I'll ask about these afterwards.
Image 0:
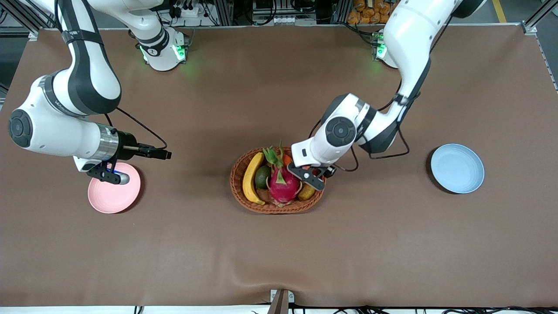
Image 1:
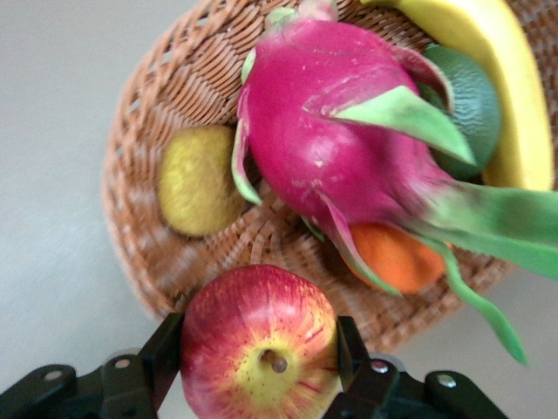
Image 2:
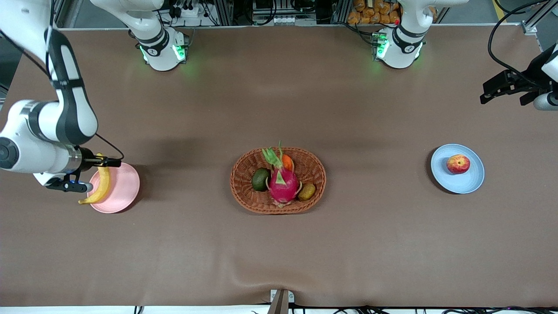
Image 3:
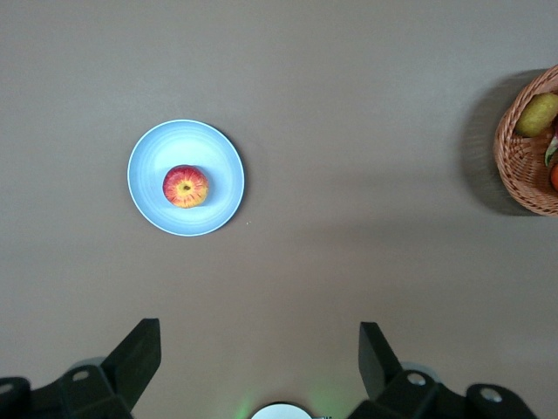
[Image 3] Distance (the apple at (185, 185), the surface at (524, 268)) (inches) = 25.4
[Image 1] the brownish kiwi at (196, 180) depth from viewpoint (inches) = 7.6
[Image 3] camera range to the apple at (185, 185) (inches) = 21.2
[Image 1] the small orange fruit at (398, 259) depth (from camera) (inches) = 8.2
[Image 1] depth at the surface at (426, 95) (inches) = 7.6
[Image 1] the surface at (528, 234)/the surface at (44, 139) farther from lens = surface at (44, 139)
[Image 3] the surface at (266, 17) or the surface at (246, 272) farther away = surface at (246, 272)
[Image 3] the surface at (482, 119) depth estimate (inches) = 22.9
